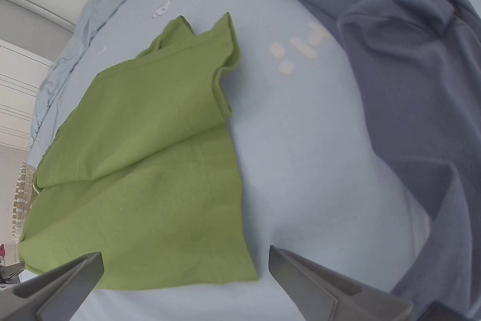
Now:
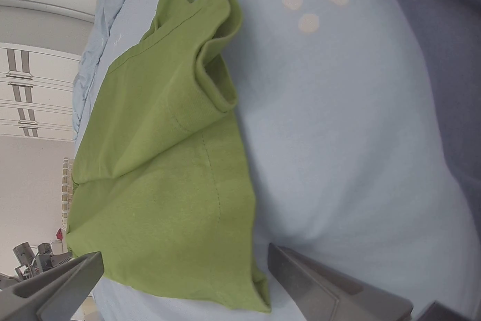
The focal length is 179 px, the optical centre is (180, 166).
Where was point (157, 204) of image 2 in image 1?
[152, 197]
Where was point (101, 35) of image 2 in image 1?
[80, 44]
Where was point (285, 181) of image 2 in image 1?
[268, 171]
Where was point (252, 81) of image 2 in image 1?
[242, 102]
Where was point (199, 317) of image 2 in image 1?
[192, 305]
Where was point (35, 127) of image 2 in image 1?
out of view
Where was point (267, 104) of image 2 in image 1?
[253, 119]
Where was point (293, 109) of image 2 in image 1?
[272, 123]
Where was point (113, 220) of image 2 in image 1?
[96, 220]
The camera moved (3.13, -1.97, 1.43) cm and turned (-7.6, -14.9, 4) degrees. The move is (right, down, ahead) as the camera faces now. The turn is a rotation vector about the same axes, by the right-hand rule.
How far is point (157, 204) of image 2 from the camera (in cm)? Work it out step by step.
Match in image 1: (152, 197)
Lens distortion: small
Corrected for the turn = (152, 197) rotated by (7.6, 14.9, -4) degrees = (200, 173)
Parallax in x = 200 - 157 = 43 px
Pixels from centre = 200 - 180 = 20 px
Depth = (focal length · move right - pixels from centre · move ahead) / parallax = (179 · 3.13 - 20 · 1.43) / 43 = (560.27 - 28.6) / 43 = 531.67 / 43 = 12.4 cm
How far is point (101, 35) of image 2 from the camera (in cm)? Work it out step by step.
Match in image 1: (80, 44)
Lens distortion: too large to triangulate
Depth by eye ≈ 53.9 cm
